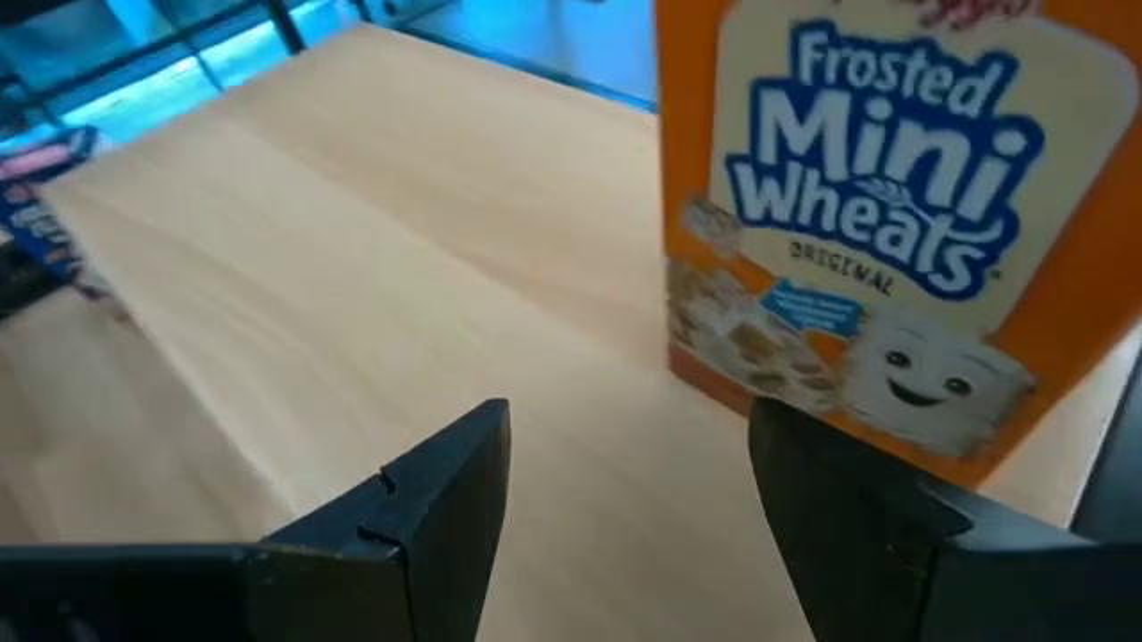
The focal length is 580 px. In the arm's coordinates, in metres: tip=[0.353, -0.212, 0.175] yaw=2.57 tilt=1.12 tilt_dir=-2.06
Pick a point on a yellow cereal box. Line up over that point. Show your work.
Yellow cereal box: at (902, 139)
Going straight down, the gripper lands at: (651, 510)
Offset right in the picture ~ 0.041 m
Offset up in the picture ~ 0.012 m
Picture right, in the arm's axes = (cos(yaw), sin(yaw)) = (cos(2.57), sin(2.57)) = (-0.841, 0.541)
Picture up, in the arm's axes = (-sin(yaw), cos(yaw)) = (-0.541, -0.841)
Move = offset right * picture right + offset up * picture up = 0.041 * (-0.841, 0.541) + 0.012 * (-0.541, -0.841) = (-0.041, 0.012) m
New position = tip + move = (0.353, -0.212) + (-0.041, 0.012) = (0.312, -0.200) m
Length of the move = sqrt((-0.041)**2 + 0.012**2) = 0.043 m
Lined up already (within 0.02 m)? 0.043 >= 0.02, so no
